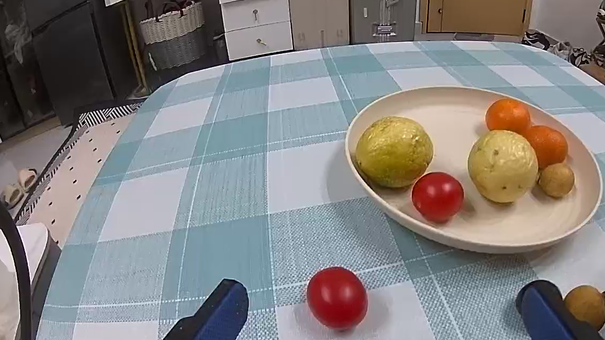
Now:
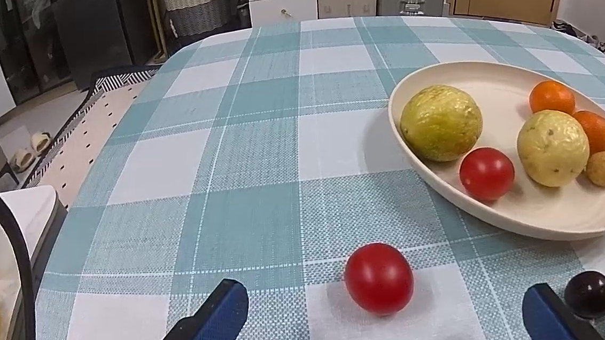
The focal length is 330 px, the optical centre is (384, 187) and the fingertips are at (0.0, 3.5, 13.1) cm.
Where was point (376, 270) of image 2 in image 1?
[333, 291]
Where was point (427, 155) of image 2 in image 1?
[381, 183]
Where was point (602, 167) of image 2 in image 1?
[554, 179]
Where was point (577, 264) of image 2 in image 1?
[530, 274]
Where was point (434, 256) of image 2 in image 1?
[390, 275]
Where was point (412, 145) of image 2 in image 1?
[366, 175]
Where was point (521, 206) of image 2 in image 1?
[473, 223]
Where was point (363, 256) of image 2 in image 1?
[322, 279]
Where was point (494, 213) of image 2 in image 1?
[442, 234]
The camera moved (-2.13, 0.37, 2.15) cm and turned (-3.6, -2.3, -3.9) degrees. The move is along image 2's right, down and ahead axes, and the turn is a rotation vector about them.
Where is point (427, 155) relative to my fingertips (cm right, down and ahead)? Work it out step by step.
In image 1: (381, 183)
Lens distortion: small
With the camera's turn undone = (381, 183) rotated by (3.6, 2.3, 3.9) degrees = (395, 162)
Disparity in x = 395 - 427 = -32 px
Pixels from centre = 395 - 384 = 11 px
Depth = (focal length × move right - pixels from centre × move ahead) / disparity = (330 × (-2.13) - 11 × 2.15) / (-32) = (-702.9 - 23.65) / (-32) = -726.55 / (-32) = 22.7 cm
Right of the camera = (x - centre x) × depth / focal length = (427 - 384) × 22.7 / 330 = 3.0 cm
Down from the camera = (y - centre y) × depth / focal length = (155 - 187) × 22.7 / 330 = -2.2 cm
Offset = (right, down, depth) - fingertips = (3.0, -2.2, 22.7) - (0.0, 3.5, 13.1) = (3.0, -5.7, 9.6) cm
Between the fingers? no
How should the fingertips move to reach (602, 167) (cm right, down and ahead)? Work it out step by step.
In image 1: (554, 179)
Lens distortion: too large to triangulate
Estimated depth ≈ 22.4 cm
Right of the camera ≈ 17.6 cm
Down from the camera ≈ -1.7 cm
Offset = (right, down, depth) - fingertips = (17.6, -1.7, 22.4) - (0.0, 3.5, 13.1) = (17.6, -5.2, 9.3) cm
Between the fingers? no
